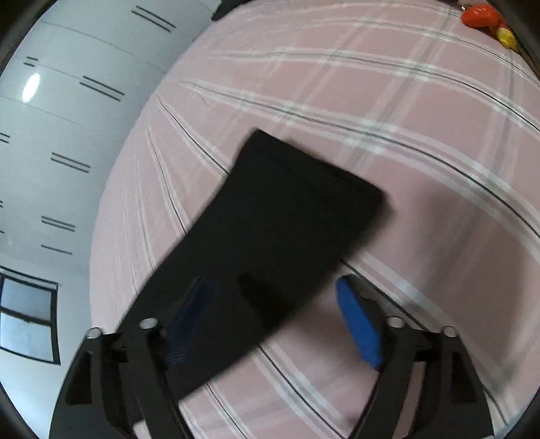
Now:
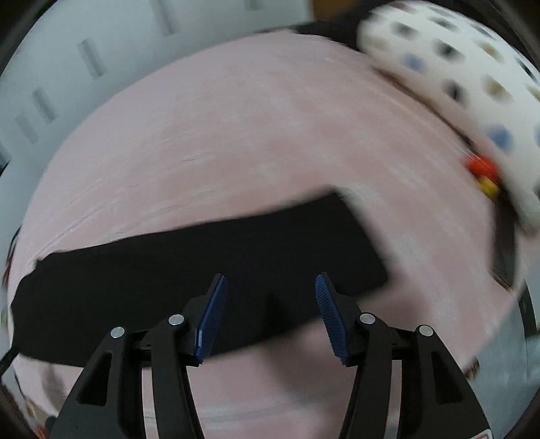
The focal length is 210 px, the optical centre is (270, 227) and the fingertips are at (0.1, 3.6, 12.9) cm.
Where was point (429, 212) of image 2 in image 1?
[468, 97]
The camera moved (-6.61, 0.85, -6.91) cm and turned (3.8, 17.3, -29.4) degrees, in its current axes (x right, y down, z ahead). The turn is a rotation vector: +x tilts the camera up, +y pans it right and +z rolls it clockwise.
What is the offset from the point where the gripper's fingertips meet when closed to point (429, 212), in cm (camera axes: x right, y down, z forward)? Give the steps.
Same point in image 1: (468, 97)
Lens distortion: too large to triangulate
Estimated depth ≈ 18.2 cm
Right of the camera ≈ 17.6 cm
Down from the camera ≈ -1.6 cm
Offset = (right, down, depth) - fingertips = (17.6, -1.6, 18.2) - (0.1, 3.6, 12.9) = (17.5, -5.2, 5.3) cm
Between the fingers? no
